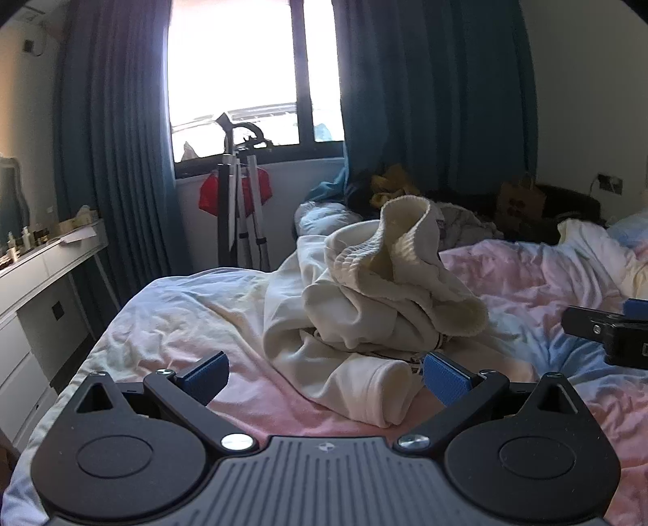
<question>Tell me how far into the scene point column 335, row 163 sits, measured from the camera. No need to be exact.</question>
<answer>1.6 m.</answer>
<question>Locate a crumpled cream-white garment and estimate the distance from the camera (m). Write 'N/A' for anything that's not in the picture.</question>
<answer>column 365, row 308, 0.4 m</answer>
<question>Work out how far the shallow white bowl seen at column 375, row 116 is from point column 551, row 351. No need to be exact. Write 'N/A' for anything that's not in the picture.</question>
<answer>N/A</answer>
<question>Depth reading at point column 357, row 143? No need to be exact.</question>
<answer>1.4 m.</answer>
